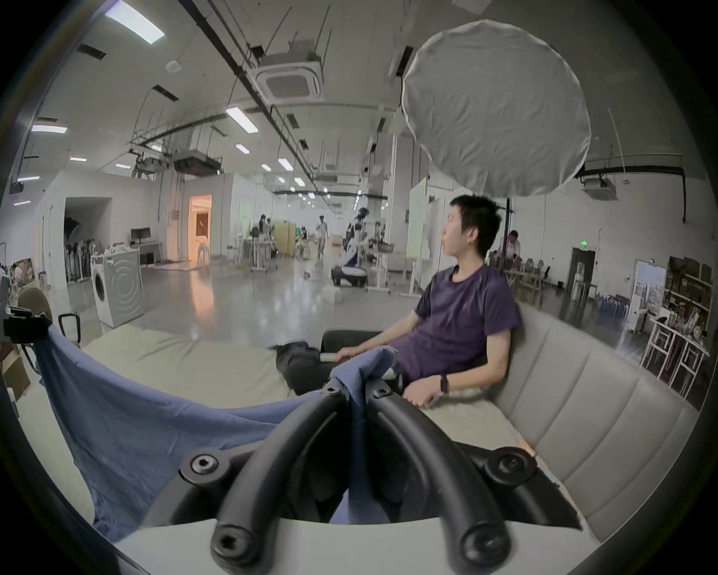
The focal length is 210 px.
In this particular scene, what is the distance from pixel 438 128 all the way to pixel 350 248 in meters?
3.36

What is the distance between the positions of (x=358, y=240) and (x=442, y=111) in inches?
131.81

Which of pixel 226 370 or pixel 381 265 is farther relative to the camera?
pixel 381 265

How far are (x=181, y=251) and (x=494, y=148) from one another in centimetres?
834.5

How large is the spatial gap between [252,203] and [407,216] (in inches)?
213.07

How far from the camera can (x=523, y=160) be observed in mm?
613

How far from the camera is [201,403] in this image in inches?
19.36

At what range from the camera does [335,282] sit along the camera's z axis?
4.11 m

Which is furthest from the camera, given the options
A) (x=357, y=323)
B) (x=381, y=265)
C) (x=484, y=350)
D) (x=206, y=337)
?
(x=381, y=265)

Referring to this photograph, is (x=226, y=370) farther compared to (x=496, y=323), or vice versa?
(x=226, y=370)

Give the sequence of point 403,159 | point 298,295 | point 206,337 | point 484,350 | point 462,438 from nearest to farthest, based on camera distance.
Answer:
point 462,438, point 484,350, point 206,337, point 298,295, point 403,159

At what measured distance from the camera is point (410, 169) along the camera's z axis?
17.296 feet

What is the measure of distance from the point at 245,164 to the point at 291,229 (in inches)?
123.26

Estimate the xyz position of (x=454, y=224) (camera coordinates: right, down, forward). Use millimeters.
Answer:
(332, -223, 674)

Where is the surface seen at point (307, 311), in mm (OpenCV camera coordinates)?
(-697, 312, 2779)

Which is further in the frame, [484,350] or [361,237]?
[361,237]

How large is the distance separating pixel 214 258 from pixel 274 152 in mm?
4207

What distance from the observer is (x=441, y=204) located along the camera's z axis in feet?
10.56

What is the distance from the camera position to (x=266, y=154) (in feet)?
19.88

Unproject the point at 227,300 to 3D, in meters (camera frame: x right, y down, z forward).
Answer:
(-2.091, 0.198, 2.946)

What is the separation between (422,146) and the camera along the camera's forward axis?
863mm

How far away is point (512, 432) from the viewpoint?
44.4 cm

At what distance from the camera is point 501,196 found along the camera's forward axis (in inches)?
31.91
